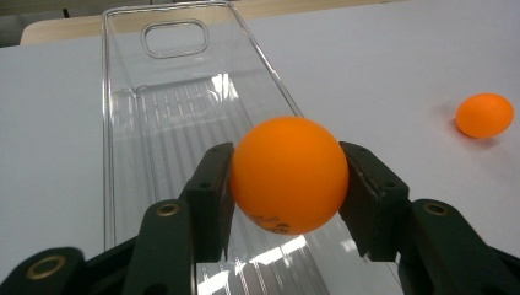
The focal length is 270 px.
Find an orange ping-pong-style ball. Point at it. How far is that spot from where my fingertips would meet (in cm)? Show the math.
Where the fingertips would meet: at (282, 165), depth: about 11.4 cm
Orange ping-pong-style ball: at (290, 169), depth: about 6.9 cm
Forward = object depth - fingertip depth = 6.9 - 11.4 = -4.5 cm
Right of the fingertips: about -0.2 cm
Down from the fingertips: about -0.2 cm
Straight-line distance = sqrt(forward^2 + right^2 + down^2) = sqrt((-4.5)^2 + (-0.2)^2 + (-0.2)^2) = 4.5 cm
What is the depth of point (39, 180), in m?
0.196
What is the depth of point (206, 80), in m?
0.271
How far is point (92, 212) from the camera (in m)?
0.185
